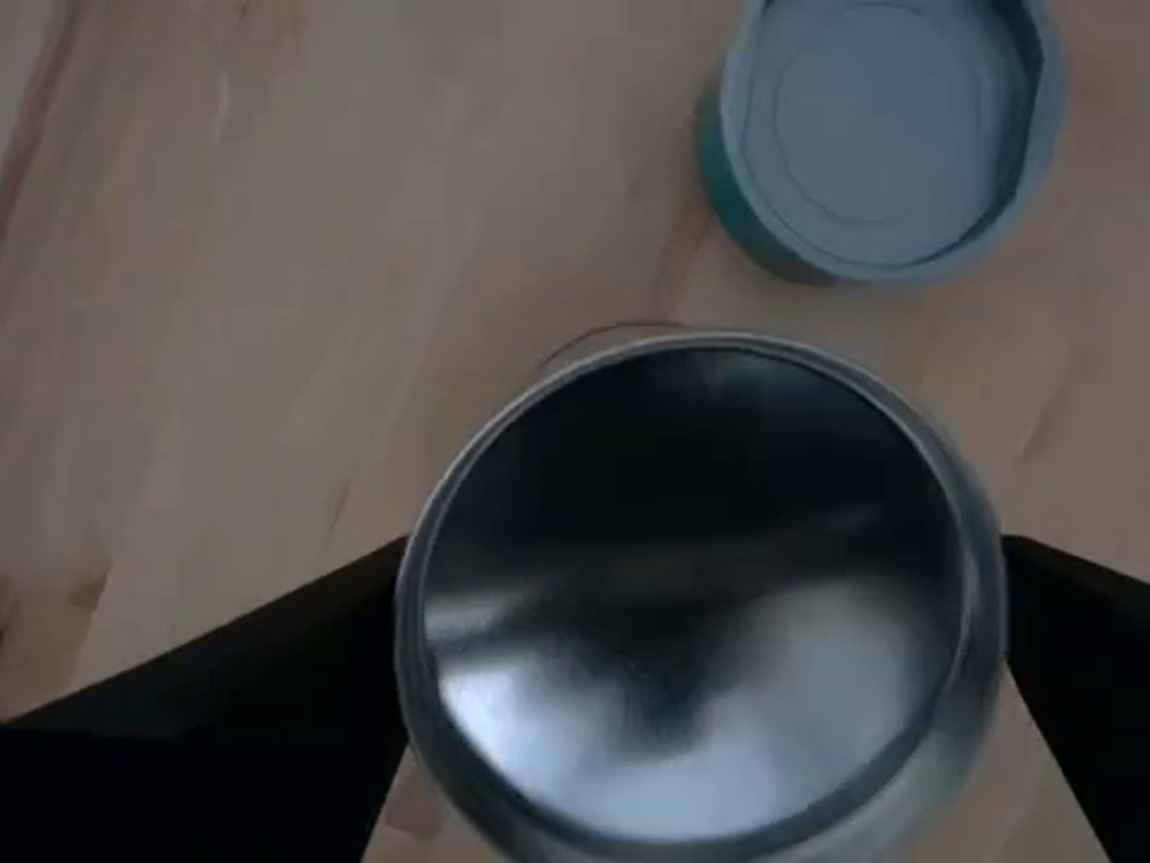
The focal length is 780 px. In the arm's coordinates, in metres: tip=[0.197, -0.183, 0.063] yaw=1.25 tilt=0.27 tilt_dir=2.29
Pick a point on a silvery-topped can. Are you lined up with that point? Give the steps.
Silvery-topped can: pixel (703, 602)
Going straight down, the gripper lands at: (730, 575)
Gap right in the picture: about -0.007 m
Gap up in the picture: about 0.001 m
Picture right, in the arm's axes = (cos(yaw), sin(yaw)) = (cos(1.25), sin(1.25)) = (0.315, 0.949)
Picture up, in the arm's axes = (-sin(yaw), cos(yaw)) = (-0.949, 0.315)
Move = gap right * picture right + gap up * picture up = -0.007 * (0.315, 0.949) + 0.001 * (-0.949, 0.315) = (-0.003, -0.006) m
Goal = tip + move = (0.197, -0.183) + (-0.003, -0.006) = (0.194, -0.189) m
Distance to move = sqrt((-0.003)^2 + (-0.006)^2) = 0.007 m
Lined up (within 0.02 m)? 0.007 < 0.02, so yes
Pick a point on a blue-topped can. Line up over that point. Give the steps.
Blue-topped can: pixel (890, 133)
Going straight down, the gripper lands at: (730, 575)
Gap right in the picture: about 0.040 m
Gap up in the picture: about 0.073 m
Picture right, in the arm's axes = (cos(yaw), sin(yaw)) = (cos(1.25), sin(1.25)) = (0.315, 0.949)
Picture up, in the arm's axes = (-sin(yaw), cos(yaw)) = (-0.949, 0.315)
Move = gap right * picture right + gap up * picture up = 0.040 * (0.315, 0.949) + 0.073 * (-0.949, 0.315) = (-0.057, 0.061) m
Goal = tip + move = (0.197, -0.183) + (-0.057, 0.061) = (0.140, -0.122) m
Distance to move = sqrt((-0.057)^2 + 0.061^2) = 0.083 m
Lined up to begin with (within 0.02 m)? 0.083 >= 0.02, so no
